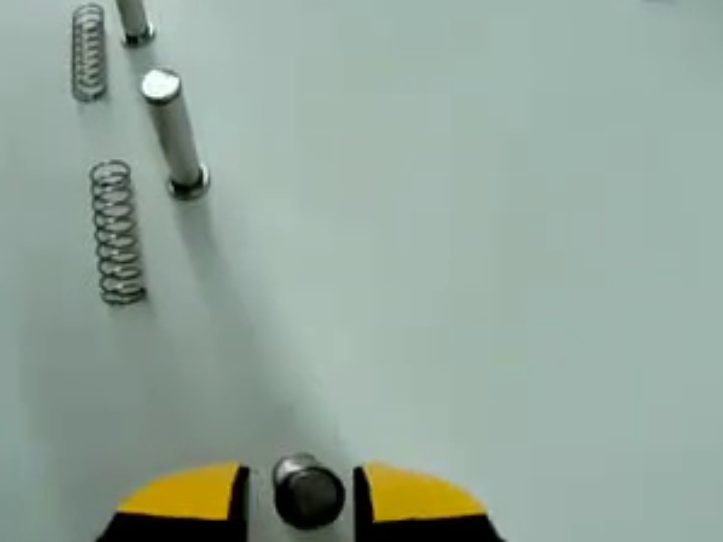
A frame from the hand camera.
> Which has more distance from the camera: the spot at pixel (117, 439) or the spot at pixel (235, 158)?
the spot at pixel (235, 158)
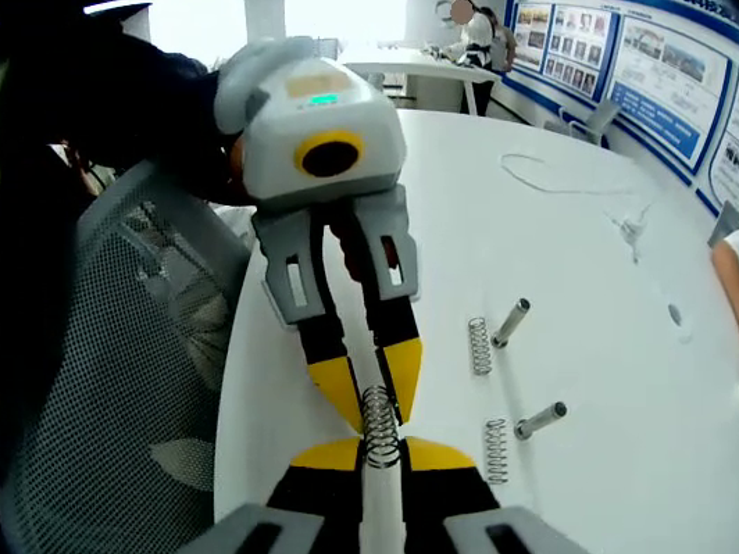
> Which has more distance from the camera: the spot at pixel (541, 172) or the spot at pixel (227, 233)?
the spot at pixel (541, 172)
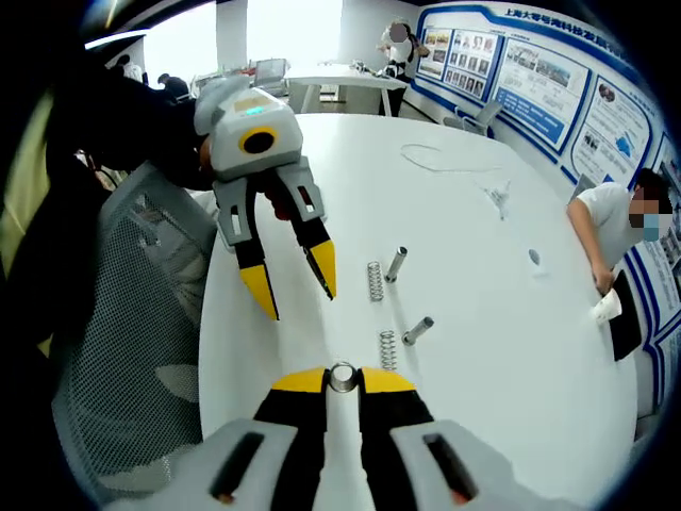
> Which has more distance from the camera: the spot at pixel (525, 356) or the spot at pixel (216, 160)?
the spot at pixel (525, 356)
